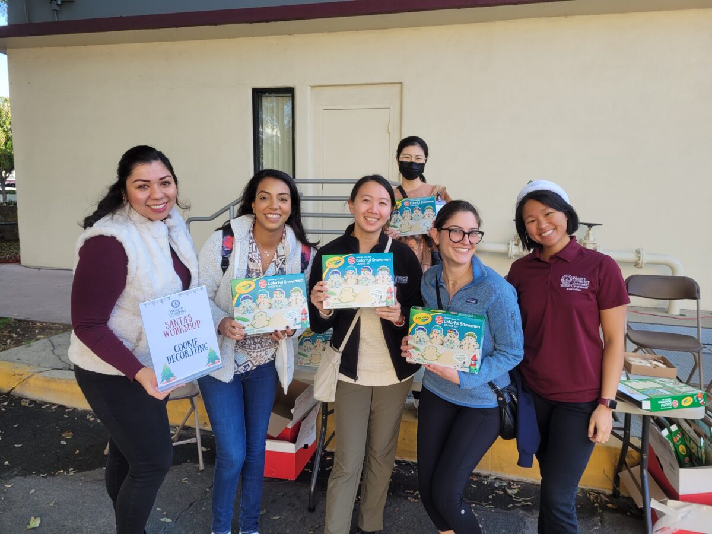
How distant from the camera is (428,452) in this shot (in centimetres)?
206

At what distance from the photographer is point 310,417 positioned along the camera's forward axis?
2959 millimetres

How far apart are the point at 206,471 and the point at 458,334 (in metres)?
2.21

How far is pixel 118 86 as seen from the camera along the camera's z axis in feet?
24.6

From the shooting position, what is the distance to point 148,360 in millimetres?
1890

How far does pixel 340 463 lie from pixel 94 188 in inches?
307

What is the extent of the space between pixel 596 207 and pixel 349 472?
17.2 feet

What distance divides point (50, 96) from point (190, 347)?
335 inches

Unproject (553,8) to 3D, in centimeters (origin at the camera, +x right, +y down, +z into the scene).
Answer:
(246, -321, 544)

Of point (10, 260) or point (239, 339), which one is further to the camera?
point (10, 260)

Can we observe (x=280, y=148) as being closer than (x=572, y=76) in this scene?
No

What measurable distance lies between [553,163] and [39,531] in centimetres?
632

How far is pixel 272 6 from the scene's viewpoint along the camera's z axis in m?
6.19

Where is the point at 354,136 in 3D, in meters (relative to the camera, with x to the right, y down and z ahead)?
(-0.02, -1.97, 6.62)

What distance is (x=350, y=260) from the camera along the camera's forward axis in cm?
202

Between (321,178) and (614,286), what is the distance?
17.5 ft

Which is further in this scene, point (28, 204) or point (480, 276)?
point (28, 204)

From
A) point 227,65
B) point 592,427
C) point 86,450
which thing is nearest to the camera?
point 592,427

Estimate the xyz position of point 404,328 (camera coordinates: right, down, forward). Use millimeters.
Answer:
(240, 305, 2178)

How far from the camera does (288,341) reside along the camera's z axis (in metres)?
2.31

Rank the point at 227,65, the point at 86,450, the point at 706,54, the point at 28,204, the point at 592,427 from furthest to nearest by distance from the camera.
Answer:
1. the point at 28,204
2. the point at 227,65
3. the point at 706,54
4. the point at 86,450
5. the point at 592,427

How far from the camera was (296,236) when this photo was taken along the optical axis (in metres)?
2.36

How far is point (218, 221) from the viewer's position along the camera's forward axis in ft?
24.2
